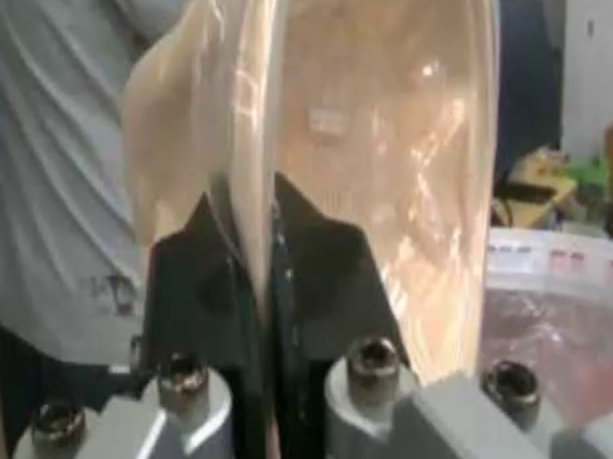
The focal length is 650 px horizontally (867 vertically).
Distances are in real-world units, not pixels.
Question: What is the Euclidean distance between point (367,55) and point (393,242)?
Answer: 0.050 m

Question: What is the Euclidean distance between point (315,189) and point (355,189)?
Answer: 0.016 m

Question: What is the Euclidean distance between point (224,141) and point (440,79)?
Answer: 0.120 m

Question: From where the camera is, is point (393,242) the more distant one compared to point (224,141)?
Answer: yes

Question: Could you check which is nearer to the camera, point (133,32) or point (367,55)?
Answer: point (367,55)

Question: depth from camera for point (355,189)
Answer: 0.231 m

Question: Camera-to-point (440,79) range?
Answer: 0.232 m

